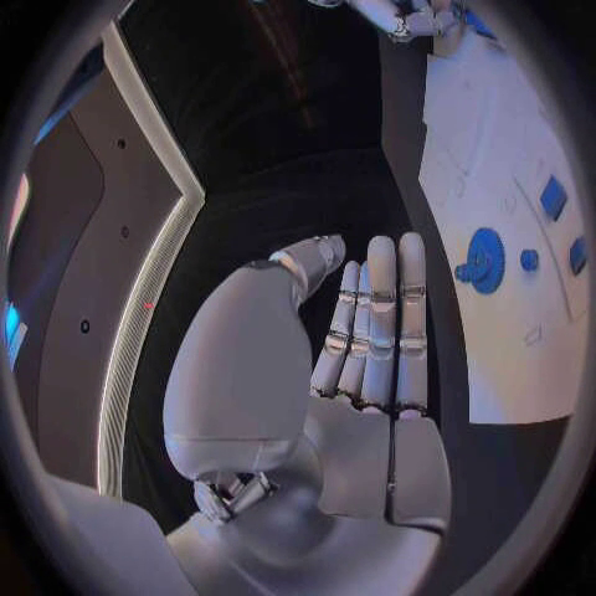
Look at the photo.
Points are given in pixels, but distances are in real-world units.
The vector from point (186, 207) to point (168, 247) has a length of 33 cm.
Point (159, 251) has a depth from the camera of 110 cm.
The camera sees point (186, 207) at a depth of 122 cm.
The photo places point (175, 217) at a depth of 117 cm.
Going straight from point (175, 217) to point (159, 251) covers 27 cm.
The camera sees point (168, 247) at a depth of 115 cm.
